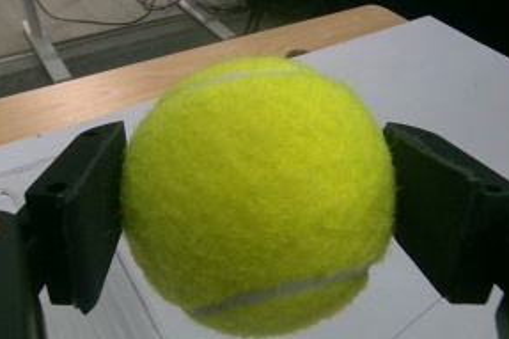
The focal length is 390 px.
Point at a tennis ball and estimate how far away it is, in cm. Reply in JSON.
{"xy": [256, 190], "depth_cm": 7.9}
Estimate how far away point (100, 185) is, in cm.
8.9
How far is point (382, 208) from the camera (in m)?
0.090
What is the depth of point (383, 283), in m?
0.276
